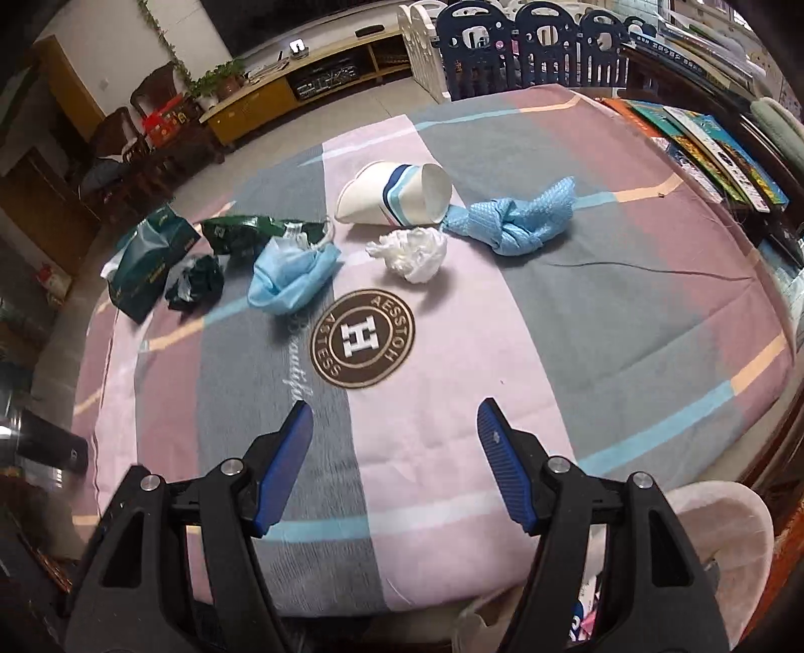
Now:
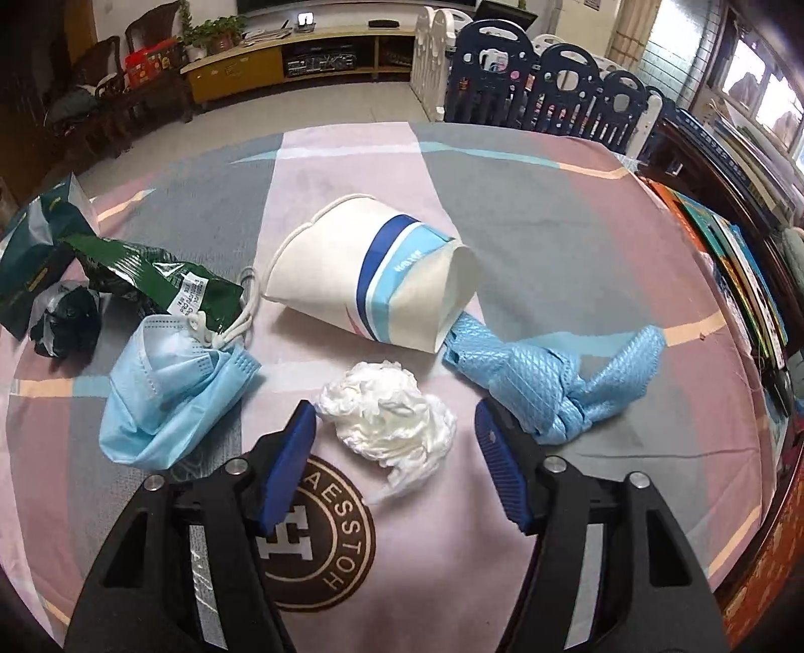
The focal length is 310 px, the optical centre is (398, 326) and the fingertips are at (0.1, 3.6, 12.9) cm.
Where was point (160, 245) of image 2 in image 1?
[265, 214]
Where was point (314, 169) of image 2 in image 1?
[350, 158]
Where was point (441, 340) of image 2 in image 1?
[440, 220]
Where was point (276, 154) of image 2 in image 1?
[322, 157]
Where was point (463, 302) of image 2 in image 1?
[448, 198]
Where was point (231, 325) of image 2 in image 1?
[320, 240]
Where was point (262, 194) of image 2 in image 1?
[320, 179]
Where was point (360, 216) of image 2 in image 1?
[380, 169]
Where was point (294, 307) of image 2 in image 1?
[355, 222]
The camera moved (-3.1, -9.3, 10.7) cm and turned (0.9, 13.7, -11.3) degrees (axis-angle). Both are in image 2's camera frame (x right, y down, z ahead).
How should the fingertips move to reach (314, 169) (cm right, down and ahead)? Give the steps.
In image 1: (350, 158)
Lens distortion: too large to triangulate
Estimated depth ≈ 22.9 cm
Right of the camera ≈ -7.0 cm
Down from the camera ≈ -13.1 cm
Offset = (right, down, depth) − fingertips = (-7.0, -13.1, 22.9) − (0.1, 3.6, 12.9) = (-7.1, -16.7, 10.0) cm
Between the fingers? no
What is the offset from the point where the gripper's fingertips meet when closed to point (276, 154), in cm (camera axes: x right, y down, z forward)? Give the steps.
In image 1: (322, 157)
Lens distortion: too large to triangulate
Estimated depth ≈ 24.1 cm
Right of the camera ≈ -11.3 cm
Down from the camera ≈ -16.0 cm
Offset = (right, down, depth) − fingertips = (-11.3, -16.0, 24.1) − (0.1, 3.6, 12.9) = (-11.4, -19.6, 11.2) cm
Between the fingers? no
